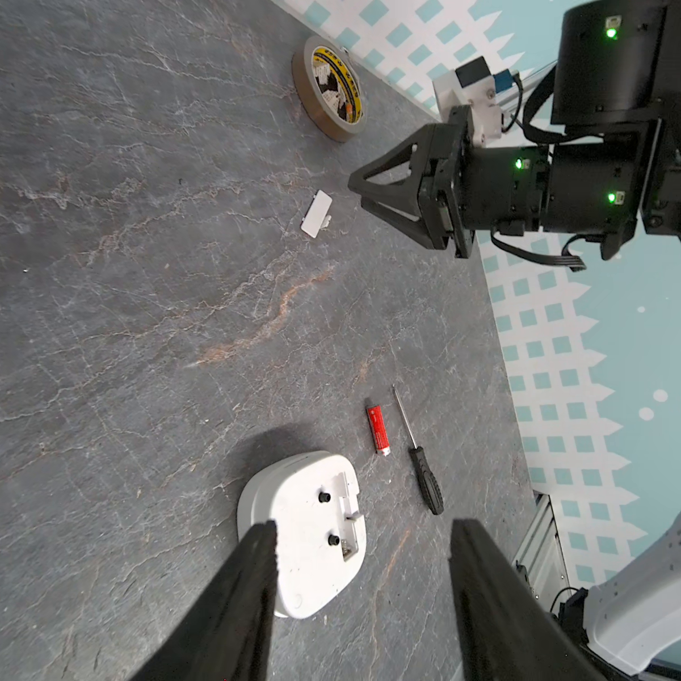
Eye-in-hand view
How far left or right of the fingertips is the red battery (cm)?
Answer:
right 1.7
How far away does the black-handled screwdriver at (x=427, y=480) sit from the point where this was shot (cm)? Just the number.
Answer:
42.8
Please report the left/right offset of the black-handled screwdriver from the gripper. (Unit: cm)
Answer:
right 7.8
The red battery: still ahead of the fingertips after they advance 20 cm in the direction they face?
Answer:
Yes.
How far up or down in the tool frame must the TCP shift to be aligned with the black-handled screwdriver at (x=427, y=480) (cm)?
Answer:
down 24.6
